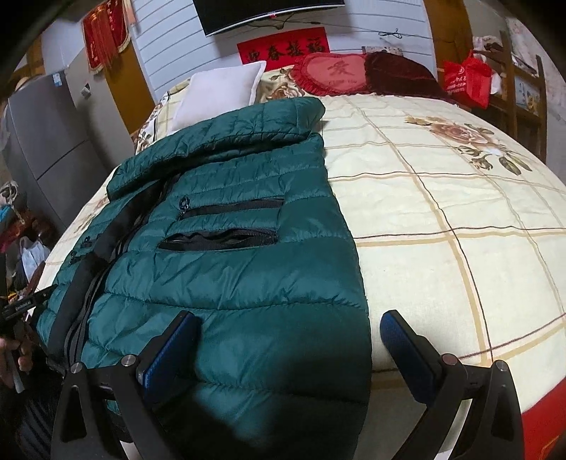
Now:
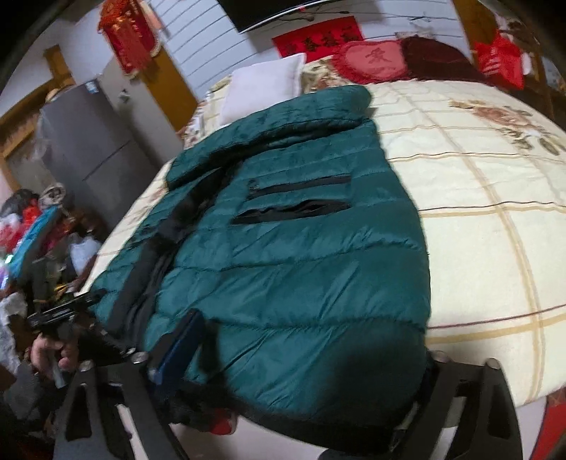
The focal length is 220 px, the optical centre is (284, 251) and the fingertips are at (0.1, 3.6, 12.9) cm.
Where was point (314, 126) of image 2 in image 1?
[257, 139]
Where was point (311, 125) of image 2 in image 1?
[254, 138]
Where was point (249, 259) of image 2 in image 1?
[172, 295]
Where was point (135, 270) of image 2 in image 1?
[70, 291]
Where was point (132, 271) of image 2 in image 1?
[68, 292]
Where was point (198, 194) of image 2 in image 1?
[135, 209]
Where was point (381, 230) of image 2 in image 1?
[309, 280]
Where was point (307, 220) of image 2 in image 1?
[230, 254]
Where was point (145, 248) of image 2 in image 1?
[80, 267]
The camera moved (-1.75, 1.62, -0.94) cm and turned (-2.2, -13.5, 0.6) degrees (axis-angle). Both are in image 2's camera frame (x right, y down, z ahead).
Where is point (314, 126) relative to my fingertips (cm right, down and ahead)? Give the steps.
Same point in image 1: (257, 139)
Lens distortion: too large to triangulate
Depth by eye ≈ 27.1 cm
Right of the camera ≈ 4.2 cm
Down from the camera ≈ -17.6 cm
Offset = (right, down, depth) − fingertips = (4.2, -17.6, 27.1) − (0.1, 3.6, 12.9) = (4.1, -21.2, 14.2) cm
Between the fingers? no
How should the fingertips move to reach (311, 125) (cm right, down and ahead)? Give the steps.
Same point in image 1: (254, 138)
Lens distortion: too large to triangulate
Depth by eye ≈ 27.2 cm
Right of the camera ≈ 3.8 cm
Down from the camera ≈ -17.7 cm
Offset = (right, down, depth) − fingertips = (3.8, -17.7, 27.2) − (0.1, 3.6, 12.9) = (3.7, -21.3, 14.3) cm
Between the fingers? no
